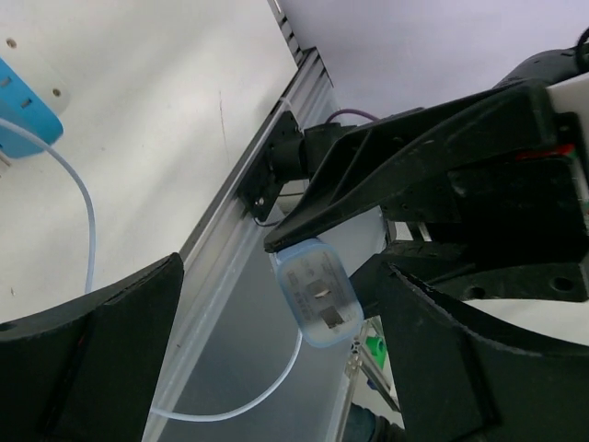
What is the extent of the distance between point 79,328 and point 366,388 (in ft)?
2.959

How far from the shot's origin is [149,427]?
1.241 ft

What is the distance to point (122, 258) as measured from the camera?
0.360 metres

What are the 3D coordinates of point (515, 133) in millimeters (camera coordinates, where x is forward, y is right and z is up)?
(124, 78, 31)

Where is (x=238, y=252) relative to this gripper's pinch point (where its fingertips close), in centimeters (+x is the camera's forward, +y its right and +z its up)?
(35.8, -7.0, -2.4)

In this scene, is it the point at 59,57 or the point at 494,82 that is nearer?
the point at 59,57

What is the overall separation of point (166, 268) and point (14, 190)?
0.782 ft

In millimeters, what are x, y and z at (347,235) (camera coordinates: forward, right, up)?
(817, 123, -27)

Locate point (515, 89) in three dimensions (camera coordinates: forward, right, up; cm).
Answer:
(11.9, 7.4, 4.5)

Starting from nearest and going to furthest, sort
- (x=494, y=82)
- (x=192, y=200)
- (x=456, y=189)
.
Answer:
(x=456, y=189) → (x=192, y=200) → (x=494, y=82)

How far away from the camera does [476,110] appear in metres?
0.128

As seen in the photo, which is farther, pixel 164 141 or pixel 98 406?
pixel 164 141

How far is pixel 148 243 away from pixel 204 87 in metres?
0.214

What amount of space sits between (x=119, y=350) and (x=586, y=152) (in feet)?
0.562

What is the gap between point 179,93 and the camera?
0.426 meters

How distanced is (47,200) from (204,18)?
30.8 cm

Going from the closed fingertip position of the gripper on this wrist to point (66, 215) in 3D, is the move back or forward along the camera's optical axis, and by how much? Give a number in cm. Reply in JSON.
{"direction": "forward", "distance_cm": 16.7}

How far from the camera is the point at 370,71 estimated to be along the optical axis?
27.70 inches

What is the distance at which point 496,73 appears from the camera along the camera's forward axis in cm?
62.4

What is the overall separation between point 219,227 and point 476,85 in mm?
534

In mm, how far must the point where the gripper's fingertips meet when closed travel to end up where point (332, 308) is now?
28

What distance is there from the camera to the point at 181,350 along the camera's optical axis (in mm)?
418

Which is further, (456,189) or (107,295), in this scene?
(456,189)

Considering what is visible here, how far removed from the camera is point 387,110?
762 mm

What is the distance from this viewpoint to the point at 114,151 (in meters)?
0.356

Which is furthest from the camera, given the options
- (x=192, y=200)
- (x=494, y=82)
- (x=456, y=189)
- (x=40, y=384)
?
(x=494, y=82)

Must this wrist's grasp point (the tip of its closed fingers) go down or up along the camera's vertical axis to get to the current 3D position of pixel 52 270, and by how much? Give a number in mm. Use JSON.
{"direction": "down", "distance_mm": 23}
